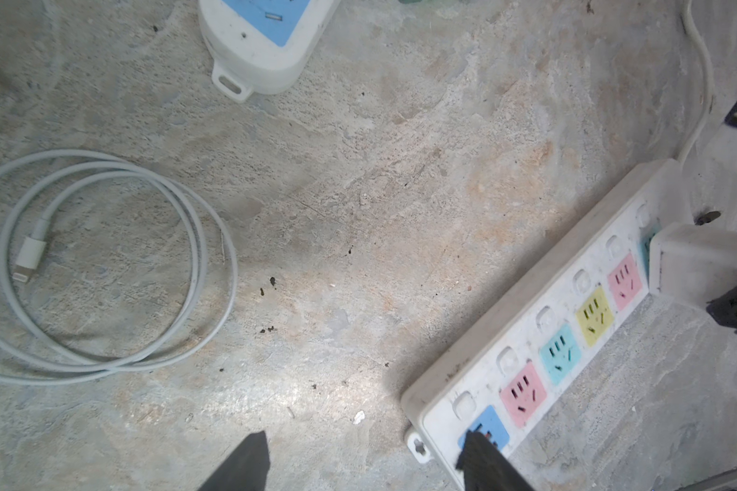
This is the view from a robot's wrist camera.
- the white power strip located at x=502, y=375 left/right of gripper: Right.
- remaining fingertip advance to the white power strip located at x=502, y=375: 9.9 centimetres.
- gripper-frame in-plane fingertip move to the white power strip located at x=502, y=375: Right: 9.2 centimetres / down: 7.5 centimetres.
